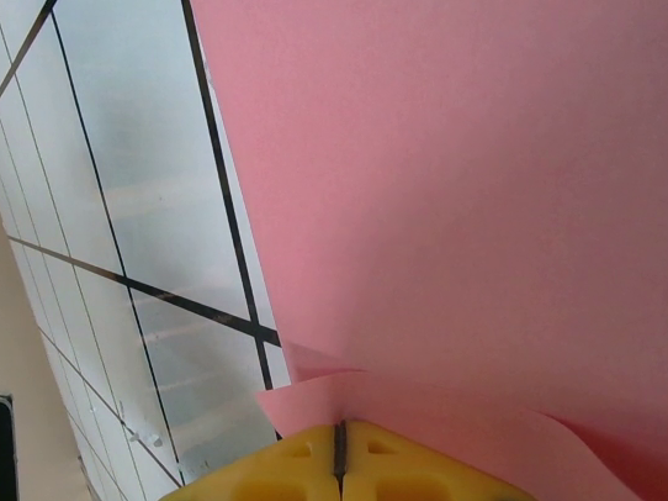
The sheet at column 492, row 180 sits 56 millimeters from the camera.
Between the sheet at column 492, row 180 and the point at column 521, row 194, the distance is 4 millimeters.
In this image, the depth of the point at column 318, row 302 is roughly 90 millimeters.
